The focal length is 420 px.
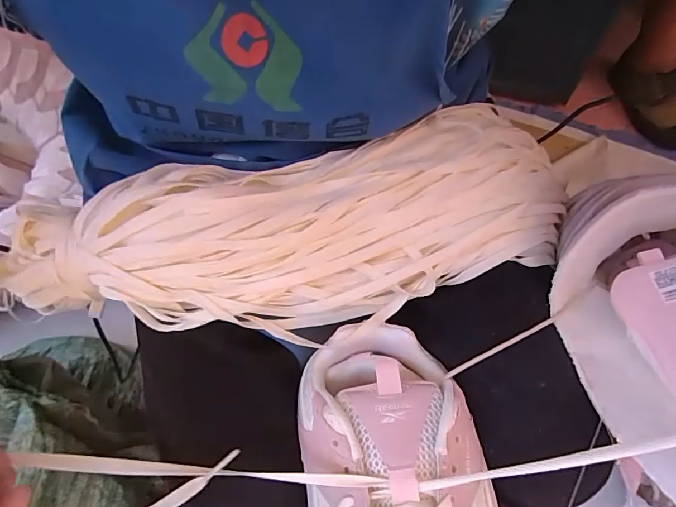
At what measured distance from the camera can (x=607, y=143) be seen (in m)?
0.766

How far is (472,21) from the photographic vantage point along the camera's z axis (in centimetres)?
26.7

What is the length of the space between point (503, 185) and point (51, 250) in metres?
0.331

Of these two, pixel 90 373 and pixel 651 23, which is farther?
pixel 651 23

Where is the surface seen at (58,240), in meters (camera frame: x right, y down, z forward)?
(-0.187, -0.009, 0.295)

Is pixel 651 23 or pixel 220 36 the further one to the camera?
pixel 651 23

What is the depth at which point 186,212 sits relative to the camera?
0.276 meters

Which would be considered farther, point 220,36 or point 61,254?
point 61,254

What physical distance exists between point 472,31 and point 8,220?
0.708 m

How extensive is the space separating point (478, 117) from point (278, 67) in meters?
0.195

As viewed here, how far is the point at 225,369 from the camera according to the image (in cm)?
30.7

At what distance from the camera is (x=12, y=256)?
30.3 centimetres

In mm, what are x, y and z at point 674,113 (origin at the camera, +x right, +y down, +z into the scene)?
(658, -273, 777)

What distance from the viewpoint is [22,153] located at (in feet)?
2.652

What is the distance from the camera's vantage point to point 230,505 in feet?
0.892

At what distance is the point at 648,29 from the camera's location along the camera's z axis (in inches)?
30.34

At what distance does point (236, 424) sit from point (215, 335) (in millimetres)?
63

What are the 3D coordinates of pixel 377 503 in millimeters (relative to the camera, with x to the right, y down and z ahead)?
(23, 142, 238)

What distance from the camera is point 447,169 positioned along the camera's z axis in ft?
1.029

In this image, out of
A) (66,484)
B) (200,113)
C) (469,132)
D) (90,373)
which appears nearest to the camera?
(200,113)

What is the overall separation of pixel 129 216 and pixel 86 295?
0.077 meters

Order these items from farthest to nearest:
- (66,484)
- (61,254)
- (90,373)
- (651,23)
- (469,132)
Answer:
(651,23), (90,373), (66,484), (469,132), (61,254)

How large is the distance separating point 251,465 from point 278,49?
26.2 cm
